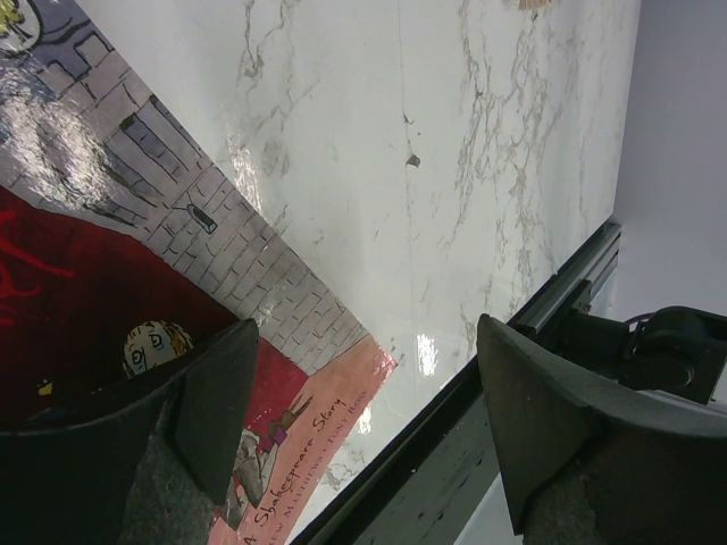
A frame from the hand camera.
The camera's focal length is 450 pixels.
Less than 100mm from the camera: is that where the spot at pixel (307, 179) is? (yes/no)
no
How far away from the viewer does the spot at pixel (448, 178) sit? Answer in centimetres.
25.1cm
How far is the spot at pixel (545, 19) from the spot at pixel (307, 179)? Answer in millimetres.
259mm
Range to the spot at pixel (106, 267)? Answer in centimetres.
11.5cm
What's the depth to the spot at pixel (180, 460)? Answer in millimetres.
90mm
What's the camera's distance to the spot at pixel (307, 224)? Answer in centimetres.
17.3cm
